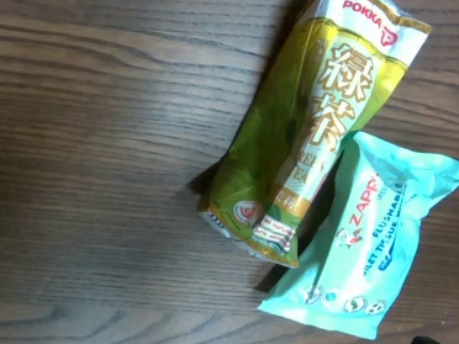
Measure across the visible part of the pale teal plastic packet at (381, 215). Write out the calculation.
True size: about 11.6 cm
Opposite edges: (322, 327), (415, 152)
Size in pixels = sqrt((415 - 322)^2 + (327 - 152)^2) = 198 px
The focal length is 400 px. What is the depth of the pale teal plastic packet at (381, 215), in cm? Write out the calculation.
Depth = focal length * true size / size in pixels = 400 * 11.6 / 198 = 23.4 cm
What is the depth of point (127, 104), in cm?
21.8
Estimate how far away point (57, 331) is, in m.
0.25
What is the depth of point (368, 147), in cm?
21.6
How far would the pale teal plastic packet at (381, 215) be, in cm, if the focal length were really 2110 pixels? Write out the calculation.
Depth = focal length * true size / size in pixels = 2110 * 11.6 / 198 = 123.6 cm
